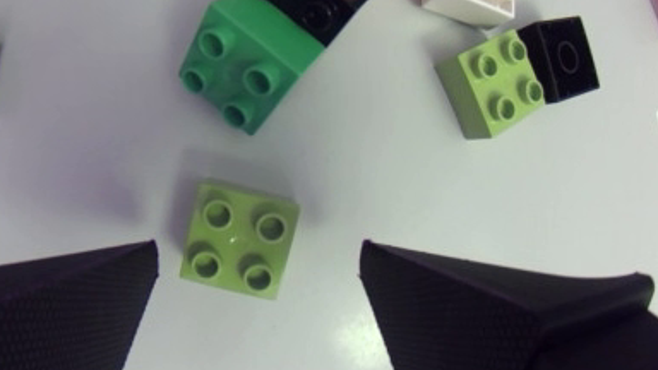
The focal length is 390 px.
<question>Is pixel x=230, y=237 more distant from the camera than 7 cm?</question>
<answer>yes</answer>
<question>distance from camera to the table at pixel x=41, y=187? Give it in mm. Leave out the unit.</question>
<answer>117</answer>
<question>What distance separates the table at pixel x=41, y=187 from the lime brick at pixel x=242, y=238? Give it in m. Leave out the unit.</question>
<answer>0.081</answer>
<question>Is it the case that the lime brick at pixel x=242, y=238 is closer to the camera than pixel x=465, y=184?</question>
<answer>yes</answer>
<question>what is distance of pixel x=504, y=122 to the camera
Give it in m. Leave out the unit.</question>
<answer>0.126</answer>
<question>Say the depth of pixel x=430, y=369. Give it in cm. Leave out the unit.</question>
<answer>7.5</answer>
